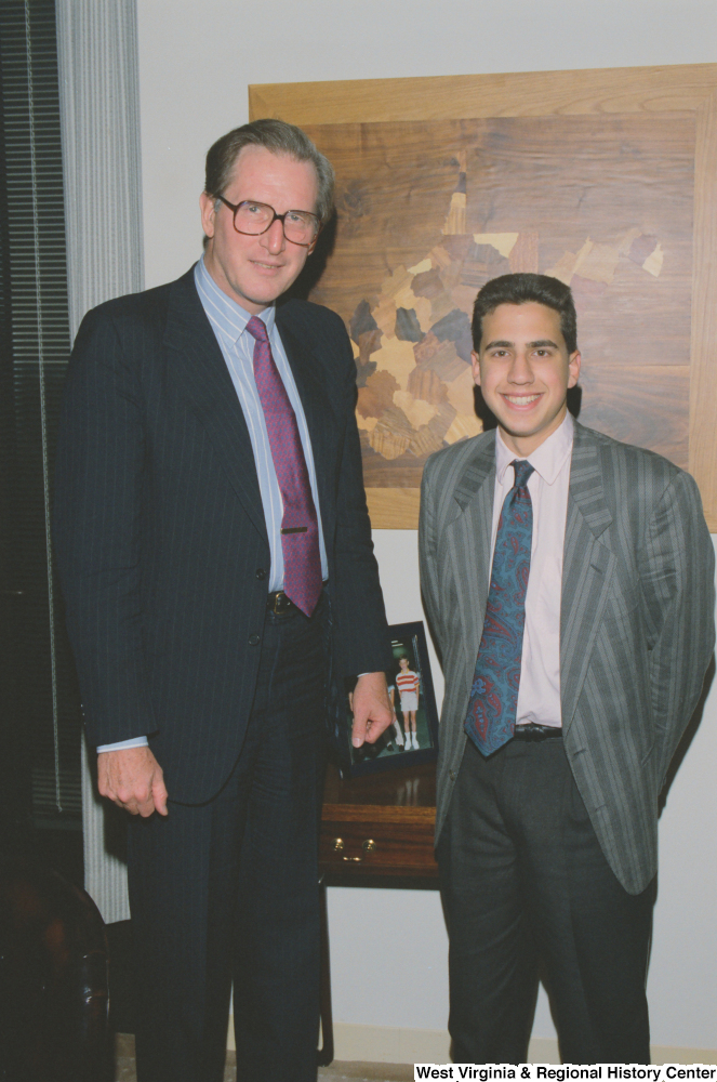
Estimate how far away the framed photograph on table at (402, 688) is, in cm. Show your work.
Opposite edges: (389, 625), (389, 769)
Real span ≈ 35.4 cm
Apparent span = 769 − 625 = 144 px
Focal length ≈ 860 px
Distance from the camera = focal length × real span / apparent span = 860 × 35.4 / 144 = 211.4 cm
